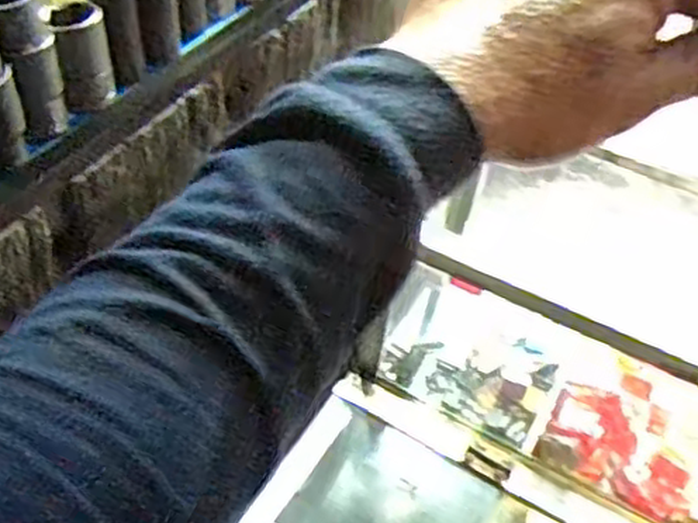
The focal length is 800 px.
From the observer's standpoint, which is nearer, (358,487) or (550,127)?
(550,127)

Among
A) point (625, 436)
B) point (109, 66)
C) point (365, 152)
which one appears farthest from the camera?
point (625, 436)

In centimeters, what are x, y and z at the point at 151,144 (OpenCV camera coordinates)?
(-9.3, -5.5, 37.1)

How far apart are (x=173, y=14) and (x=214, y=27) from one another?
3.3 cm

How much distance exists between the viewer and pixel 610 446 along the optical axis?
442 mm

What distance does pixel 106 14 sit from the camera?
32.3cm

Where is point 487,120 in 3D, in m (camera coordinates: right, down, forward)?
(0.044, -0.046, 0.282)

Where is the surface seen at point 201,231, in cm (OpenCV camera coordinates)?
(-4.5, -0.9, 24.2)

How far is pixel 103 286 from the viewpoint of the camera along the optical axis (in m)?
0.235

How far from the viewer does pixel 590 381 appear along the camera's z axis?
473 millimetres

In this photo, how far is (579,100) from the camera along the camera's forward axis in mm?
292

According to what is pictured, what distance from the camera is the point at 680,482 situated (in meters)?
0.436

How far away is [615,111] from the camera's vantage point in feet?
0.981

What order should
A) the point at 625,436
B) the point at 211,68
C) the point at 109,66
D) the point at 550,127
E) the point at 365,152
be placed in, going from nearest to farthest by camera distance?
1. the point at 365,152
2. the point at 550,127
3. the point at 109,66
4. the point at 211,68
5. the point at 625,436

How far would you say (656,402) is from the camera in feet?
1.553

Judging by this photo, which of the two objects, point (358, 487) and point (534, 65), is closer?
point (534, 65)

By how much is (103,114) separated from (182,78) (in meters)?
0.055

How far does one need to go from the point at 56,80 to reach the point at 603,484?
0.333 meters

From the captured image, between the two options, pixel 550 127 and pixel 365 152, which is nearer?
pixel 365 152

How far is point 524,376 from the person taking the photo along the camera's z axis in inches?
18.36

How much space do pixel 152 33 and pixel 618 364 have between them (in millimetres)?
317

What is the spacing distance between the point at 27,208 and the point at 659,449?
343 mm

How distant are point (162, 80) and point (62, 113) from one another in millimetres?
62
